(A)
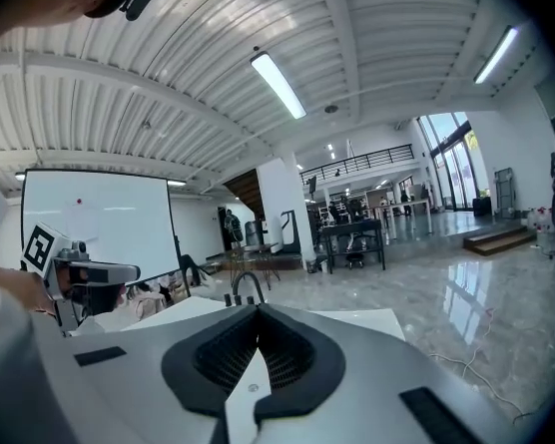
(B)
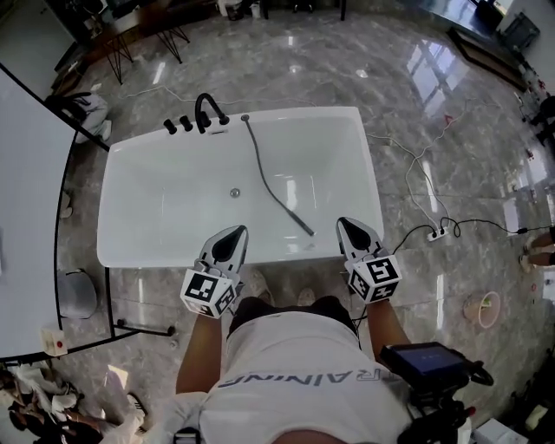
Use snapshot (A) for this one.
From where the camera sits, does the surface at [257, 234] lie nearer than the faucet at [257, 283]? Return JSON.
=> {"value": false}
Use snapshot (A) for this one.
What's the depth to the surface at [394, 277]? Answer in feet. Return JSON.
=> {"value_ft": 6.4}
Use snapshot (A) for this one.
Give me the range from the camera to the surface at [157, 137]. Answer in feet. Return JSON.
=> {"value_ft": 6.3}
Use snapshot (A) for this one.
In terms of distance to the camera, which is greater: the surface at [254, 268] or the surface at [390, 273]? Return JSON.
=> {"value": "surface at [254, 268]"}
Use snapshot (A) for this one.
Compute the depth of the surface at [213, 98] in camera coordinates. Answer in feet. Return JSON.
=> {"value_ft": 5.4}
